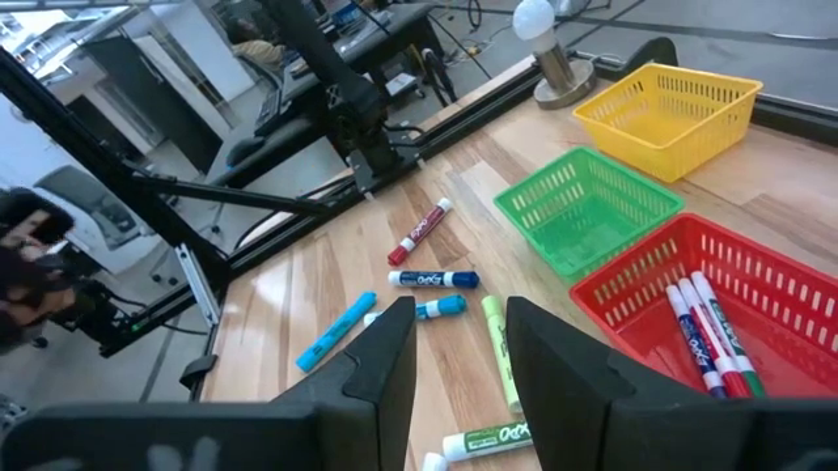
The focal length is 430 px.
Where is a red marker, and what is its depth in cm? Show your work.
Location: (432, 220)
Endpoints: (390, 264), (448, 200)
Size in the image = √((448 - 390)² + (264 - 200)²) = 86 px
Real size ≈ 12.2 cm
Depth = focal length × real size / size in the image = 430 × 12.2 / 86 = 61.0 cm
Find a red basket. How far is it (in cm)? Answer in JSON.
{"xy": [778, 296], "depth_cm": 27.4}
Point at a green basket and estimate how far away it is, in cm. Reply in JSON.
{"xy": [583, 207], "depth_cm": 46.4}
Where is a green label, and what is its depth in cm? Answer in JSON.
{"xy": [511, 433], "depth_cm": 30.5}
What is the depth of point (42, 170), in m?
3.248
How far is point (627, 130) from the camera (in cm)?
52.1
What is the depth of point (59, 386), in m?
2.846
